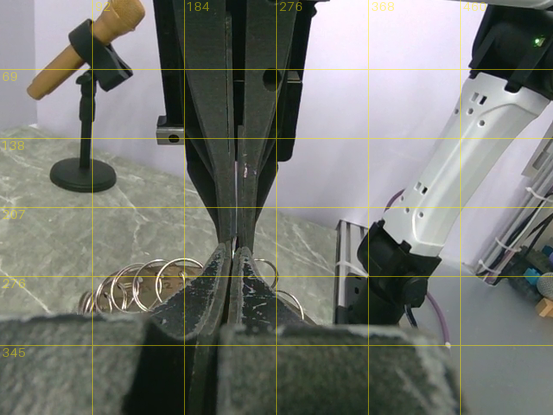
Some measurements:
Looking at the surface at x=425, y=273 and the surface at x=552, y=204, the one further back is the surface at x=552, y=204.
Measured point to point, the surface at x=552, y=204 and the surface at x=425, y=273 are 39 centimeters apart.
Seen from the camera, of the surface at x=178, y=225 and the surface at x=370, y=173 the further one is the surface at x=370, y=173.
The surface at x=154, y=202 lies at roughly 65 centimeters from the camera.
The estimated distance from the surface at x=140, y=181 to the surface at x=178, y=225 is 15 centimeters.
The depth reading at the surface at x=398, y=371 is 3 centimeters.
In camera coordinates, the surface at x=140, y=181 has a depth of 70 centimeters.
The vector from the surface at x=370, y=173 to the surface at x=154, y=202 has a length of 42 centimeters.
